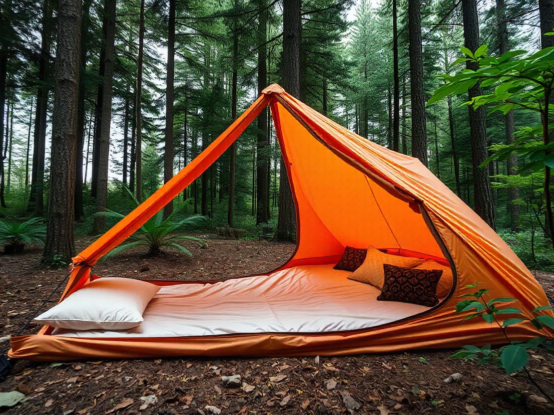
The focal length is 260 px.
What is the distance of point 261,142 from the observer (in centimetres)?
763

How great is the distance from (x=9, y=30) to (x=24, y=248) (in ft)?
18.3

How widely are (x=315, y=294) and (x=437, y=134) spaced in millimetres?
16348

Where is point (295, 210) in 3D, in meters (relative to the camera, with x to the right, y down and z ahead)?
(0.26, 0.04, 3.70)

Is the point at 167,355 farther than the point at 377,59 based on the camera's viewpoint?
No

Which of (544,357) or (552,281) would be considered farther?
(552,281)

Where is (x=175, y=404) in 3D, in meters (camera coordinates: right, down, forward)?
(-0.49, 0.94, 1.24)

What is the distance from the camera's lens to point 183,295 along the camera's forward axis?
2.43m

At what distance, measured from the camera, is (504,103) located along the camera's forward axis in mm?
1180

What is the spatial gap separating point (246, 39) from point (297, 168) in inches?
207

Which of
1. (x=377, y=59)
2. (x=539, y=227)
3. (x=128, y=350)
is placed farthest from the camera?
(x=377, y=59)

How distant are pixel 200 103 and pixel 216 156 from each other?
860cm

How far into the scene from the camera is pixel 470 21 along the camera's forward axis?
4.44 metres

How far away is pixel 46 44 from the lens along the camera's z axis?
7326 millimetres

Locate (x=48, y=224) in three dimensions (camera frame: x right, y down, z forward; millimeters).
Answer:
(-2805, 202, 3138)

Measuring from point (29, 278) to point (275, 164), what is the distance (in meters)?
10.9

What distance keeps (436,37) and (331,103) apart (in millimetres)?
5204

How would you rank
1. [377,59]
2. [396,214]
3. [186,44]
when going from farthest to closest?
[377,59] → [186,44] → [396,214]

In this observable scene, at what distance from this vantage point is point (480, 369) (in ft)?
5.03

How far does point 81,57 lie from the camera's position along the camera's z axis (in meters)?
6.68

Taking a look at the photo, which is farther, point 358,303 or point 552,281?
point 552,281

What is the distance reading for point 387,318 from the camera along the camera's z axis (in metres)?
1.91

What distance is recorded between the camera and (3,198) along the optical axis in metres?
10.6
